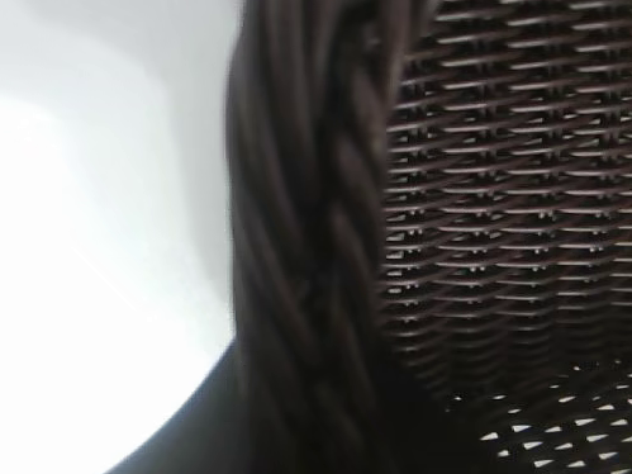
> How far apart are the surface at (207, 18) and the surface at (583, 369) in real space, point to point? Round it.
It comes to 7 in.
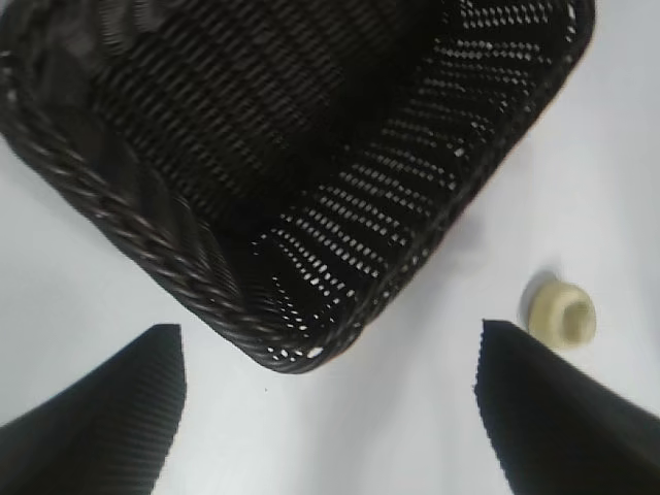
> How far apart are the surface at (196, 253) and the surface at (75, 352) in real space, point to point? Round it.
It comes to 5 in.
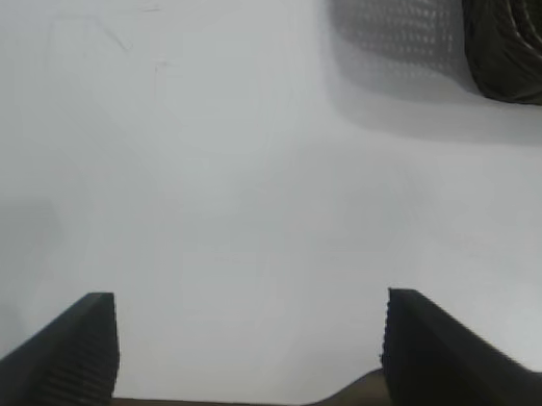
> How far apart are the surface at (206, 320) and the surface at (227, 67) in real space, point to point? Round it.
It comes to 7 in.
